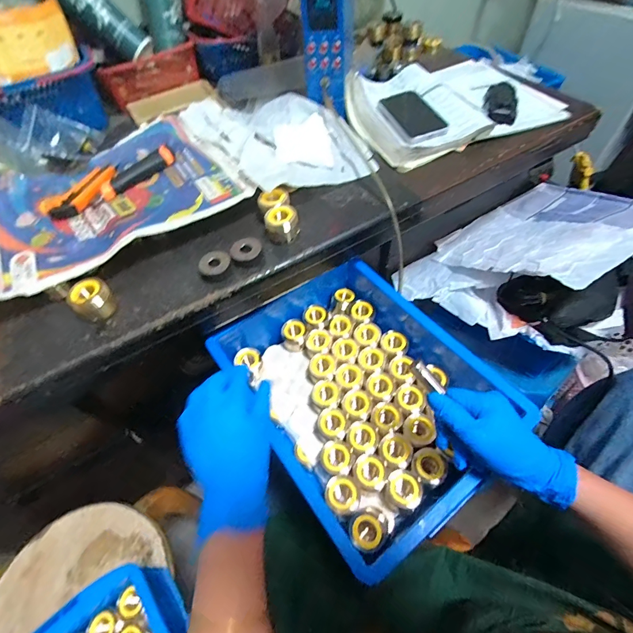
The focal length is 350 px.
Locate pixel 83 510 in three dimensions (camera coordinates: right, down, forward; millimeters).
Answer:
(-400, 333, 600)

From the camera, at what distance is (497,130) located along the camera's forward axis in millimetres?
563

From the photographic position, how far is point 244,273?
0.450 m

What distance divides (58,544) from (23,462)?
0.161 metres

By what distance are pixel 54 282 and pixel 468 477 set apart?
520 millimetres

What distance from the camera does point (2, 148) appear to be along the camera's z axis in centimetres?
58.4

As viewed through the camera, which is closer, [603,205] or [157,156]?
[157,156]

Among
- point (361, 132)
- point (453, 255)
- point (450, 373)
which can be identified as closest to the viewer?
point (450, 373)

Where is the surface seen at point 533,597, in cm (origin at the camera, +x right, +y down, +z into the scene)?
(24.0, 31.0, 38.6)

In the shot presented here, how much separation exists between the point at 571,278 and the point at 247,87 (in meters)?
0.682

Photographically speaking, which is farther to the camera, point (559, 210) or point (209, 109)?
point (559, 210)

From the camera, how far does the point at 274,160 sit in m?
0.507

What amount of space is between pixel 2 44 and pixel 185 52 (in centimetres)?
29.0

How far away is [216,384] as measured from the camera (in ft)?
1.235

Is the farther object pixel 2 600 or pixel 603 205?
pixel 603 205

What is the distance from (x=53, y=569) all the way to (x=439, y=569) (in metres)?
0.592

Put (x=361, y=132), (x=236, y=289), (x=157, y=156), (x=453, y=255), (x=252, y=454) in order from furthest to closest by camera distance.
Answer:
(x=453, y=255) → (x=361, y=132) → (x=157, y=156) → (x=236, y=289) → (x=252, y=454)

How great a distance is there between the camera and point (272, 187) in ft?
1.534

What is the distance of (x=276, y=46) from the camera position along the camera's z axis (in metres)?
0.687

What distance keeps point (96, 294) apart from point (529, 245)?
663 millimetres

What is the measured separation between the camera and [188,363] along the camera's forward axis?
2.036 ft

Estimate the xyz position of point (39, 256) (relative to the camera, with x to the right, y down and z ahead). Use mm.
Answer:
(-353, -76, 446)

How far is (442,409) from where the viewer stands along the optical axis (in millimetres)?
332
